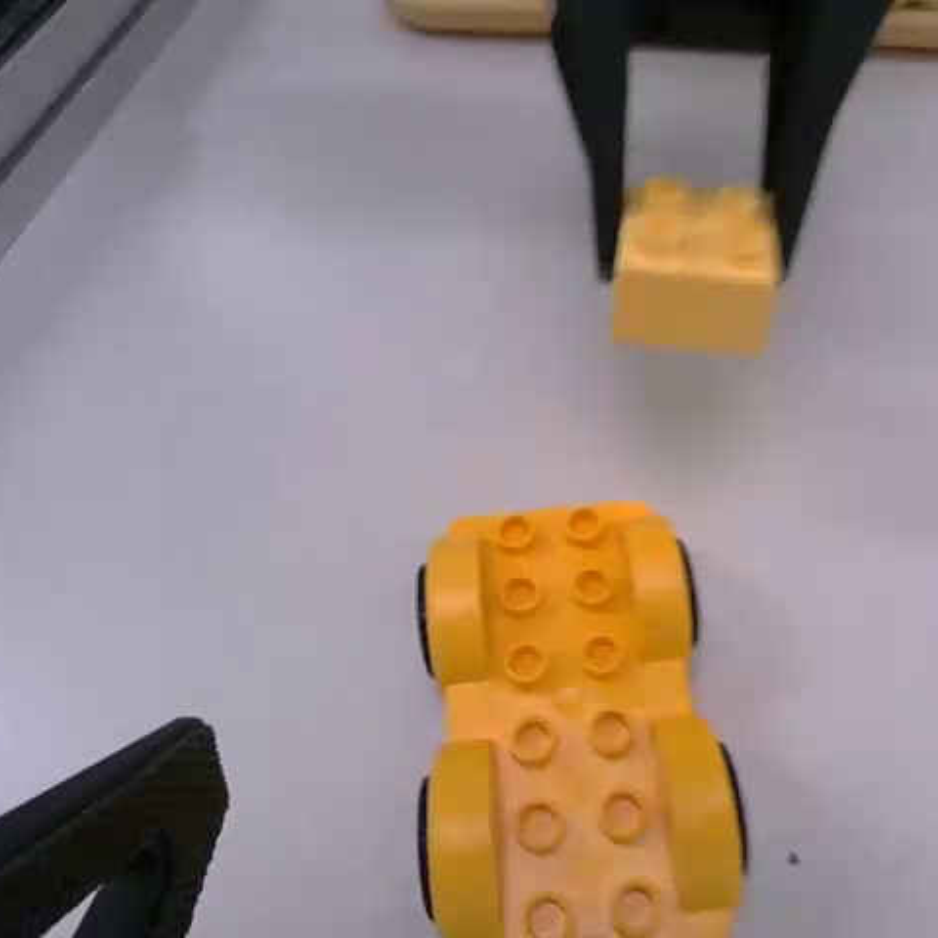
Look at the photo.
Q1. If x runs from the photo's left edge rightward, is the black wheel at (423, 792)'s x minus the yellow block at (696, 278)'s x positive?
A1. no

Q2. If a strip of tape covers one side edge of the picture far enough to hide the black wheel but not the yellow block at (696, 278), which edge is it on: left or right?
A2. left

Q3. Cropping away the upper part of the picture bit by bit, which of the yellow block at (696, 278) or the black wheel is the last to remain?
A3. the black wheel

